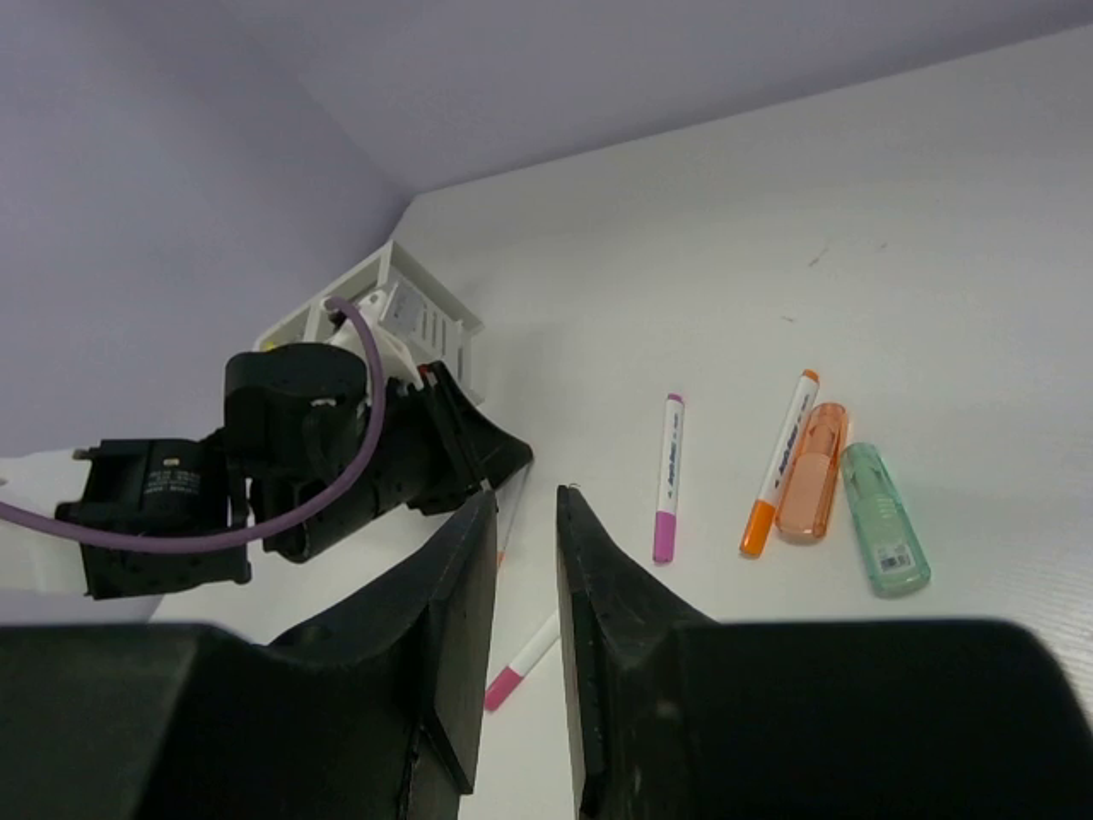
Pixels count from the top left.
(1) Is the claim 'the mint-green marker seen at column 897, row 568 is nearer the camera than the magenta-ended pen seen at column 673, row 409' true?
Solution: yes
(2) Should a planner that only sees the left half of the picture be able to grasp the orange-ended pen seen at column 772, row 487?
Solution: no
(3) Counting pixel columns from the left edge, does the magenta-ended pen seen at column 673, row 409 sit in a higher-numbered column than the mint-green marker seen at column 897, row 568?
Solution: no
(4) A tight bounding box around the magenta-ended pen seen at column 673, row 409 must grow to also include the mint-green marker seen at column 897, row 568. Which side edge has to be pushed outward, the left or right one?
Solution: right
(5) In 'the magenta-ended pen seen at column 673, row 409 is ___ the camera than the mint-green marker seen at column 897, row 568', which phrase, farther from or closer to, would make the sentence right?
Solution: farther from
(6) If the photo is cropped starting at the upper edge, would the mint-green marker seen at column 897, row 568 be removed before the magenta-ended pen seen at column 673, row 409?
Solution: no
